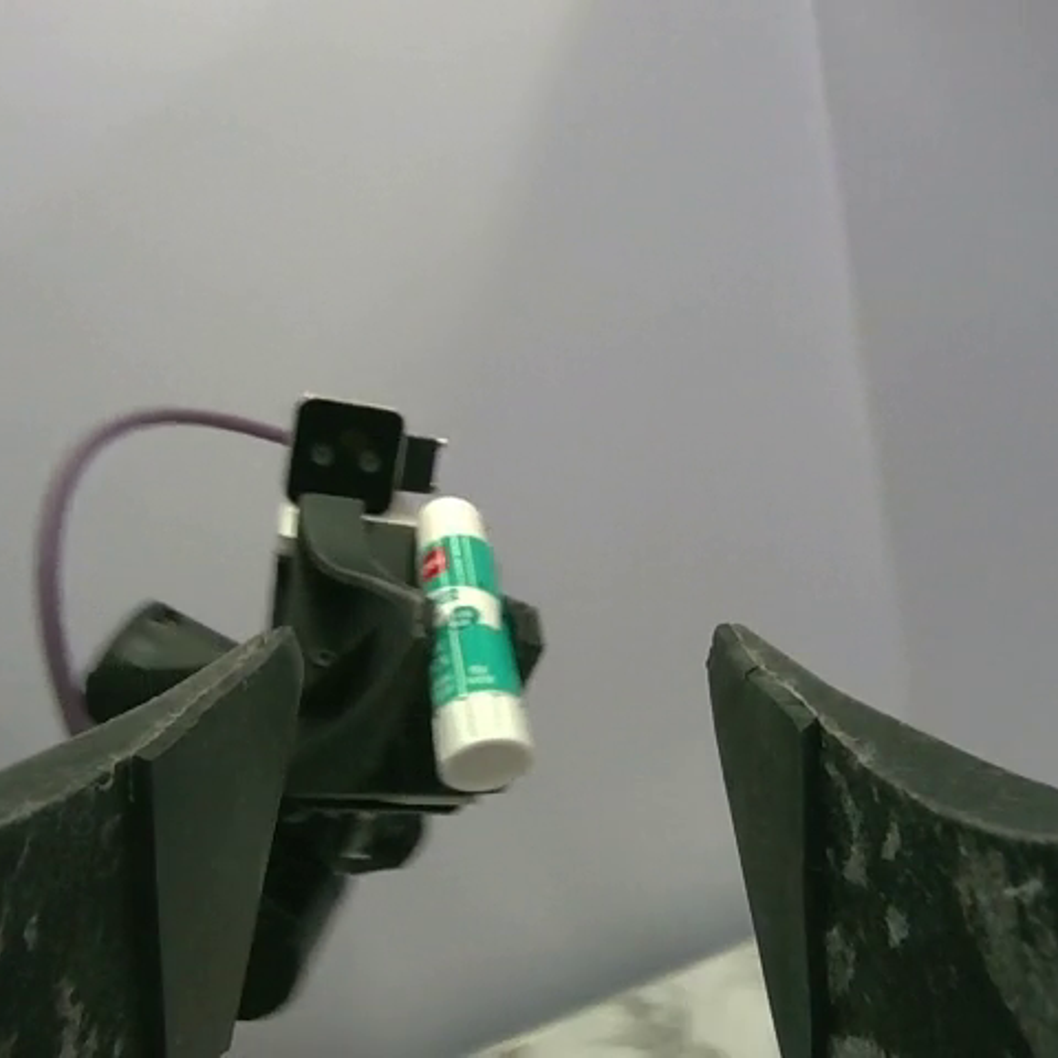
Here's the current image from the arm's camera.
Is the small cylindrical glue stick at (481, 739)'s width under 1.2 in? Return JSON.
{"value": true}
